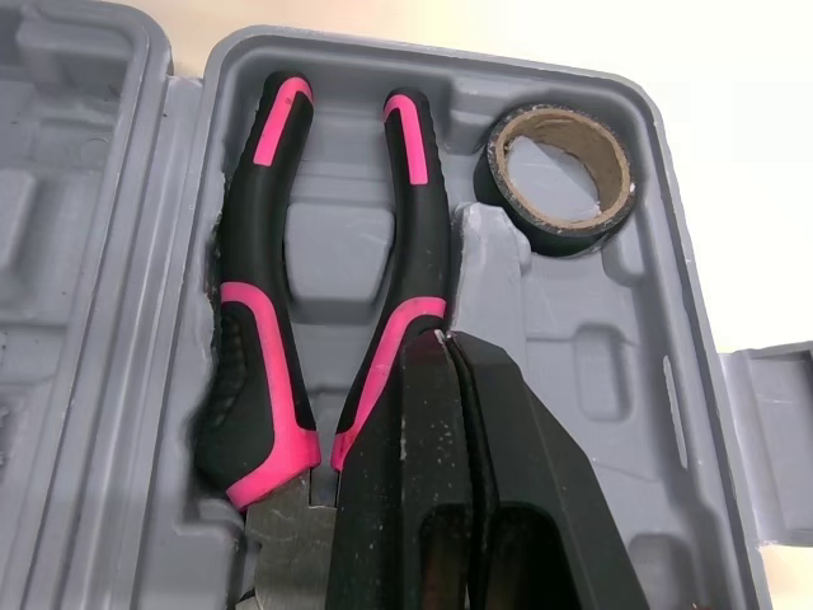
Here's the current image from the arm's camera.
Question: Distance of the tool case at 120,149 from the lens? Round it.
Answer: I'd estimate 10 cm.

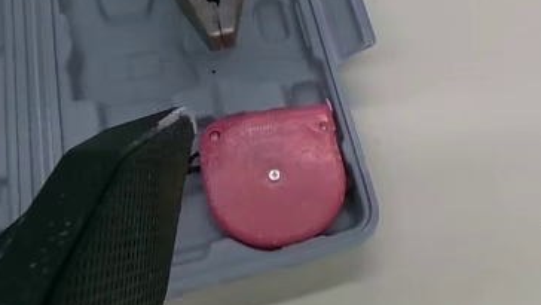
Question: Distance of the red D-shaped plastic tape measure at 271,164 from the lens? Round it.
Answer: I'd estimate 23 cm.

